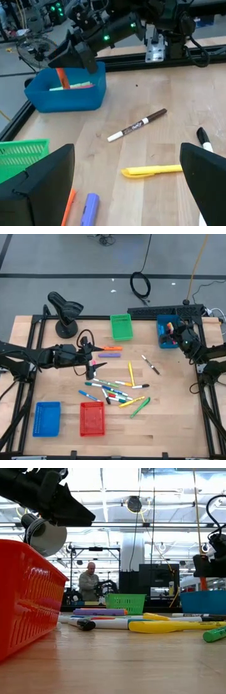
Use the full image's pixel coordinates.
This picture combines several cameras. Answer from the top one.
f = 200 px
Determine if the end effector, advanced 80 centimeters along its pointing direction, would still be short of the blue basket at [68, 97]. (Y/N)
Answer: N
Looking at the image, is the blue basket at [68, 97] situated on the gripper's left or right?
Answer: left
